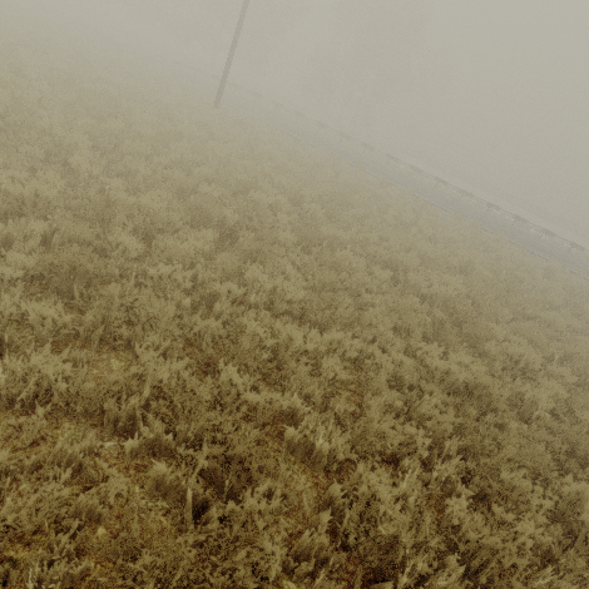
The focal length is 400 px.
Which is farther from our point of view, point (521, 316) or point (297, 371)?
point (521, 316)

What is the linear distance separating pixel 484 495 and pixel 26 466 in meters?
4.71

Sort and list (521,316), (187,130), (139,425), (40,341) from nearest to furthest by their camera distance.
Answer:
(139,425) < (40,341) < (521,316) < (187,130)

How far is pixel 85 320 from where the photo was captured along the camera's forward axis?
4.41 m

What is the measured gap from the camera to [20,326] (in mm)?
4525

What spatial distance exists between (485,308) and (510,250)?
33.8 feet

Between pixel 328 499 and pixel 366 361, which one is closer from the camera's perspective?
pixel 328 499

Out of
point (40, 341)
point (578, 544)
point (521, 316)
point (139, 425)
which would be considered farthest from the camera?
point (521, 316)

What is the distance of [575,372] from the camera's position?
7914 mm

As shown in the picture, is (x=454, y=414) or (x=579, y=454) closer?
(x=454, y=414)

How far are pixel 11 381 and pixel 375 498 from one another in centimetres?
354

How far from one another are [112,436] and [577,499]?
5396 mm

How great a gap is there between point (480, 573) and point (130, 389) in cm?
370

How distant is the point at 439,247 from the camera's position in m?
13.2

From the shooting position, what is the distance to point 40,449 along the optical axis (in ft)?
11.7

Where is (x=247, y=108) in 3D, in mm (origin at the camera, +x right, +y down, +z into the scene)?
(-3082, -12373, 25619)

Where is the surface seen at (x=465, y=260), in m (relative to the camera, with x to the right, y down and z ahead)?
(5.44, -1.13, 12.48)

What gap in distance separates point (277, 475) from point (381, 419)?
135 cm

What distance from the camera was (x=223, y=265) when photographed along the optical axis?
21.3 ft

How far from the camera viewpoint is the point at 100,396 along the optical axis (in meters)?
3.88

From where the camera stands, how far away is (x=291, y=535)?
12.3ft
